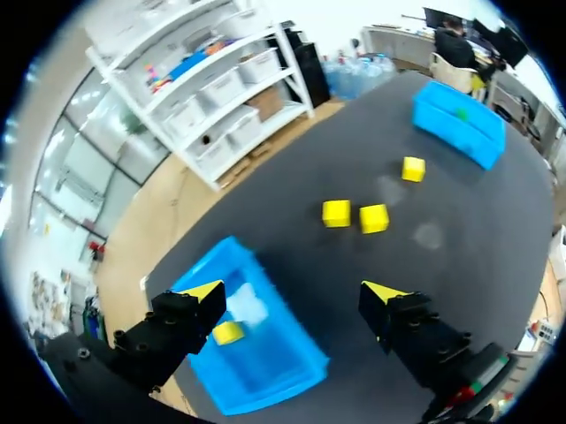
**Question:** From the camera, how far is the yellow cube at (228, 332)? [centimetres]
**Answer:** 23.2

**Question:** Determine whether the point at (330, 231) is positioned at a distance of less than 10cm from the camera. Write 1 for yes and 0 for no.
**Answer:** 0

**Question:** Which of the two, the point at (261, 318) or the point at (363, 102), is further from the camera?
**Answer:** point at (363, 102)

